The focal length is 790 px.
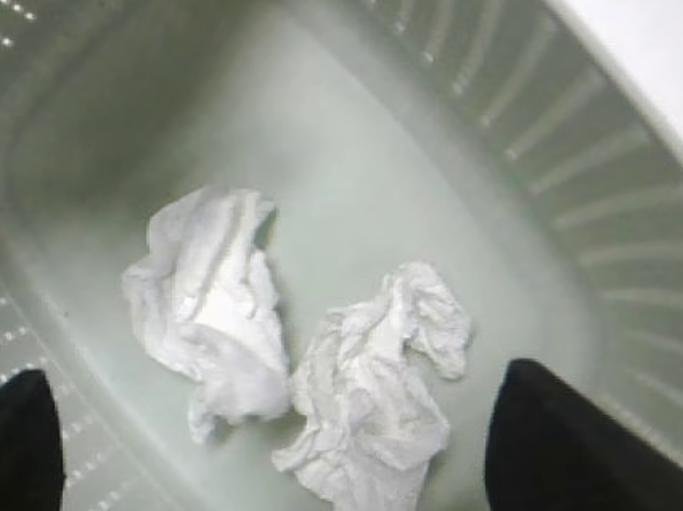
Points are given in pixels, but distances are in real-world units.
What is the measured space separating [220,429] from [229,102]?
0.365 feet

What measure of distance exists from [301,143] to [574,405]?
0.172 m

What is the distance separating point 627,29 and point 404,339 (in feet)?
0.396

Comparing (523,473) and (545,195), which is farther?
(545,195)

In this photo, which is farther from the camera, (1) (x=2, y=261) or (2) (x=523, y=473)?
(1) (x=2, y=261)

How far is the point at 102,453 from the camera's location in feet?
0.826

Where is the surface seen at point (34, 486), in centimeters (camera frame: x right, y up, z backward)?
(-4.2, -3.2, -10.6)

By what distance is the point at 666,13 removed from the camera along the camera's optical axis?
258 mm

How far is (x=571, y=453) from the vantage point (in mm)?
95

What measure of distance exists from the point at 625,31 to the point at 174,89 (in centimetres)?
14.8

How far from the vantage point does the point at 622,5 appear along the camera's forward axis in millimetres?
260

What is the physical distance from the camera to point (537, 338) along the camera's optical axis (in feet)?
0.824

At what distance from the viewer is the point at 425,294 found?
25.0cm

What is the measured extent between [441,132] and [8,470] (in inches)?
7.13

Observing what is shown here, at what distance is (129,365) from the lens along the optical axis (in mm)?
269

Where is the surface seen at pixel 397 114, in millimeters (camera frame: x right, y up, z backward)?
(18, 45, -254)

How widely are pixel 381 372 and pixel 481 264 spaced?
47 mm

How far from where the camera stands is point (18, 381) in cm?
11.0

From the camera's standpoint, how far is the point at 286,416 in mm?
259

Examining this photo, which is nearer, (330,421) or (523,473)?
(523,473)

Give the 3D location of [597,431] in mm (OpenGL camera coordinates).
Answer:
(31, -22, -99)
